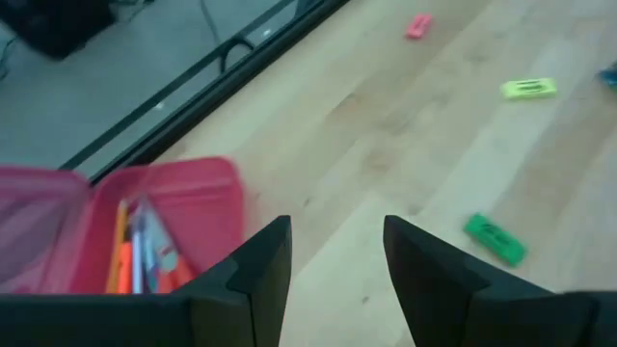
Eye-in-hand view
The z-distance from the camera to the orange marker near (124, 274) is 27.0 cm.
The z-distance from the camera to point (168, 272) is 26.5 cm.
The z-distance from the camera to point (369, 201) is 29.5 cm.
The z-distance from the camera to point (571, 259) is 25.1 cm.
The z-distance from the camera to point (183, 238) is 29.7 cm.
